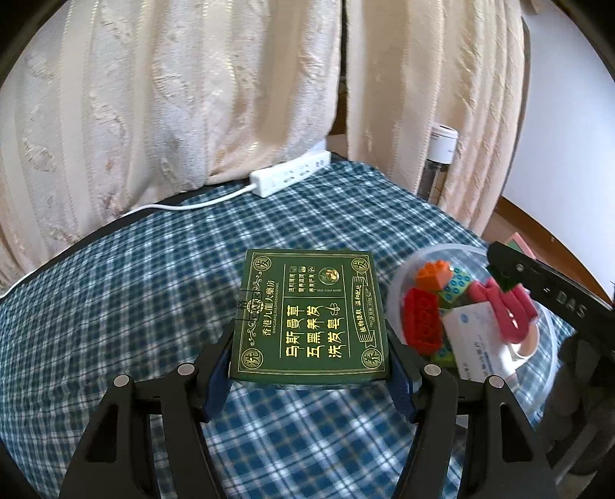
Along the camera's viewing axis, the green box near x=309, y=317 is 3.9 inches out.
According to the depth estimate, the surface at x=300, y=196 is 16.1 inches from the camera.
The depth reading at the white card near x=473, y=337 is 6.4 inches.
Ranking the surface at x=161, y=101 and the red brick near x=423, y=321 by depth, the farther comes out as the surface at x=161, y=101.
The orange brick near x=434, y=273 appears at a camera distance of 8.9 inches.
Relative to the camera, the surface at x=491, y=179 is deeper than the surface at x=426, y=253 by 28.6 inches.
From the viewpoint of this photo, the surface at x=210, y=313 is 9.2 inches away.
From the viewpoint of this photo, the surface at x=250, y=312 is 3.9 inches away.
